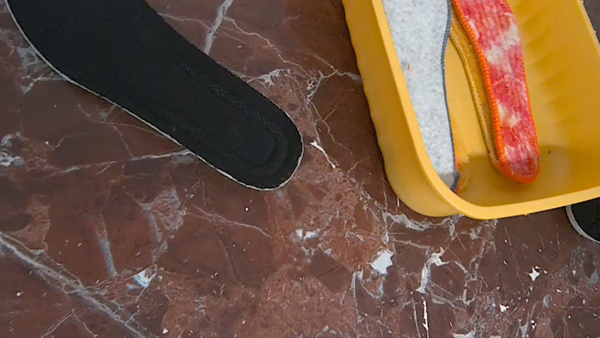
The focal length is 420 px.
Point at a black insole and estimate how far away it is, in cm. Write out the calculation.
Position in the image: (90, 25)
Opposite edges: (121, 107), (177, 31)
Apparent size = √((177 - 121)² + (107 - 31)²) = 94 px
True size ≈ 6.8 cm
Distance = focal length × true size / apparent size = 420 × 6.8 / 94 = 30.4 cm
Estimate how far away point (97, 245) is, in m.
0.257
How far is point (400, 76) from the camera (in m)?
0.296
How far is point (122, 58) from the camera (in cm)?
29.2
